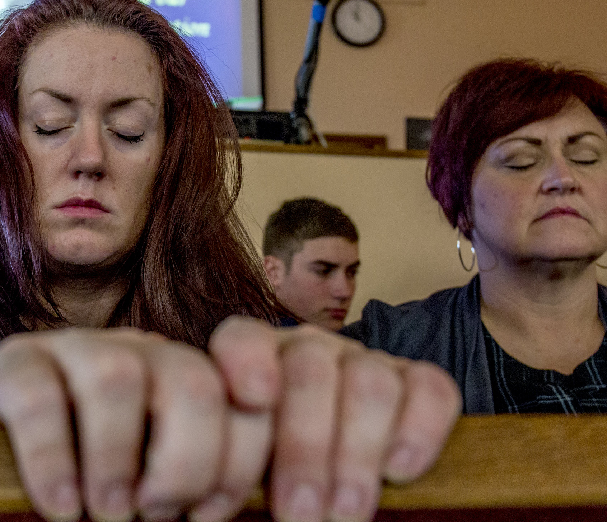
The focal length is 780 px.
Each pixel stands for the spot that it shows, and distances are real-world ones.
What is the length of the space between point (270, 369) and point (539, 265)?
36.7 inches

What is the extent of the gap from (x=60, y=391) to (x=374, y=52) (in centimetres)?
370

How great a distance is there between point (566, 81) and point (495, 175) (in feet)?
0.63

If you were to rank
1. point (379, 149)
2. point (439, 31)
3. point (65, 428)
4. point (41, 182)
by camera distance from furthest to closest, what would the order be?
point (439, 31), point (379, 149), point (41, 182), point (65, 428)

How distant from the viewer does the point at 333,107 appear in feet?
11.9

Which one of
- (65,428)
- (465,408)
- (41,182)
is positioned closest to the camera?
(65,428)

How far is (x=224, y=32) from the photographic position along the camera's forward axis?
355 cm

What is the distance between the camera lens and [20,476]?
0.77 ft

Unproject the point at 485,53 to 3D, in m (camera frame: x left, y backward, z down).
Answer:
(-0.91, -3.88, -1.04)

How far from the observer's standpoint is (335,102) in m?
3.63

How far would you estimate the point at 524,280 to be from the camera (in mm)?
1123

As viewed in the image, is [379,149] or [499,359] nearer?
[499,359]

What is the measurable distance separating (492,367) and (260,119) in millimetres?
924

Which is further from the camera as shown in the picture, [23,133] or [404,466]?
[23,133]

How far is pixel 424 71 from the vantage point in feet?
12.4

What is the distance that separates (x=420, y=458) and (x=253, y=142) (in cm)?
136

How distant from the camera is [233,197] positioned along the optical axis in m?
1.02

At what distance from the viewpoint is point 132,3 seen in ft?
3.19

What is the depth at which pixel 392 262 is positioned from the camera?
1.59 metres

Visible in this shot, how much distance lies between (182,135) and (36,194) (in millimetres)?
200

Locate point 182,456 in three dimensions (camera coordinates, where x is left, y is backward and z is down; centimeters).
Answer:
(3, -22, 5)

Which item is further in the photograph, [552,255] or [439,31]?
[439,31]

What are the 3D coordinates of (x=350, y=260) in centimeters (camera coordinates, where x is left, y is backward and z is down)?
(-10, -159, 0)
